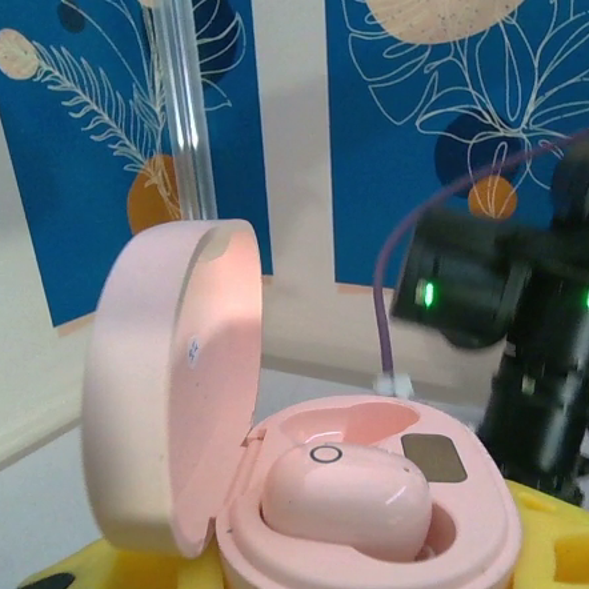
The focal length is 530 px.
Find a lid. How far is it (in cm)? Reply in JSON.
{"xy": [140, 429], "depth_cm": 4.9}
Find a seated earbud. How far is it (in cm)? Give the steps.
Position in the image: (359, 496)
Edge pixels: (268, 475), (431, 516)
Apparent size = sqrt((431 - 268)**2 + (516 - 475)**2) = 168 px
Real size ~ 2.1 cm
Distance = focal length * real size / apparent size = 530 * 2.1 / 168 = 6.6 cm
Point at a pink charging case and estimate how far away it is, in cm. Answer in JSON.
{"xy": [145, 456], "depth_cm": 5.0}
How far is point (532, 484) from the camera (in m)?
0.266
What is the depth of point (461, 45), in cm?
62.2
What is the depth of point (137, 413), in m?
0.048
